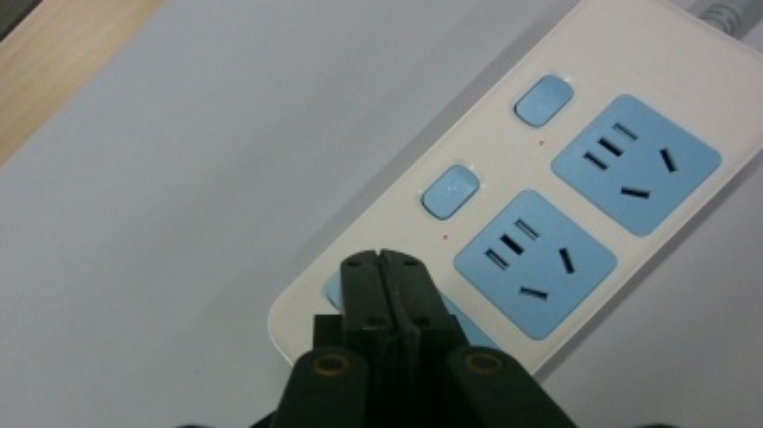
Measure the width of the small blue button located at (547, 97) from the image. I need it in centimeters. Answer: 1.1
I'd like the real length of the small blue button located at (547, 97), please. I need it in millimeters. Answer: 18
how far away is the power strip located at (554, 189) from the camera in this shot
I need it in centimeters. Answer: 14.0
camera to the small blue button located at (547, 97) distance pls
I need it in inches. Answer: 5.8
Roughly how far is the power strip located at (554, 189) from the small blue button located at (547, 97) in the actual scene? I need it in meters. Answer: 0.031
